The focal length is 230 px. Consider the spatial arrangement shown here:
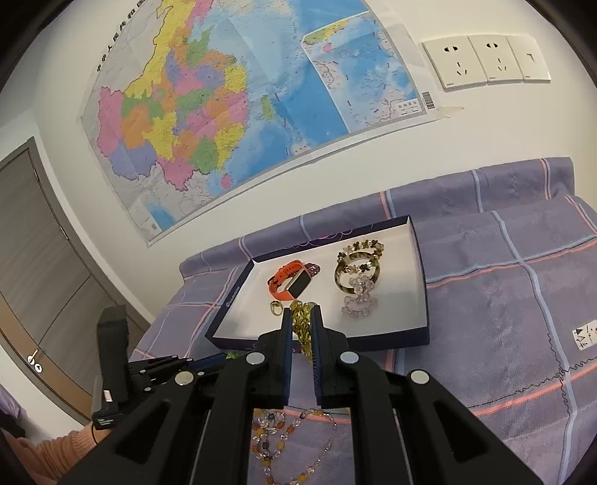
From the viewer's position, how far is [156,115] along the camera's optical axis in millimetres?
382

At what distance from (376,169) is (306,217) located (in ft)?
0.532

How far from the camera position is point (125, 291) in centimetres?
116.7

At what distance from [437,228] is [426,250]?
45mm

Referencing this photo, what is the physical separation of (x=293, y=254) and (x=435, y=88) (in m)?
0.372

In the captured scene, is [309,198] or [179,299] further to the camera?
[179,299]

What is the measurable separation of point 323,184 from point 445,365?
0.347m

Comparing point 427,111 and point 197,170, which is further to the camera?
point 197,170

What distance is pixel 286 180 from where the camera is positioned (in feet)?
1.370

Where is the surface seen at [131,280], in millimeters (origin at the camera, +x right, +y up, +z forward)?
(-968, -129, 1054)

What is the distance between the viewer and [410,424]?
0.050 m

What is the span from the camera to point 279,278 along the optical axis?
367 mm

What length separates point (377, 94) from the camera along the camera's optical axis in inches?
10.62

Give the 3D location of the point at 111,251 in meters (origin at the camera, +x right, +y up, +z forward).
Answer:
(-1.023, 0.036, 0.935)

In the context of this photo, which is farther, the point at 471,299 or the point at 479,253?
the point at 479,253

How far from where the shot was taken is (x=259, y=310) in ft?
1.127

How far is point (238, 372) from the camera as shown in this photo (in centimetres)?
6.9
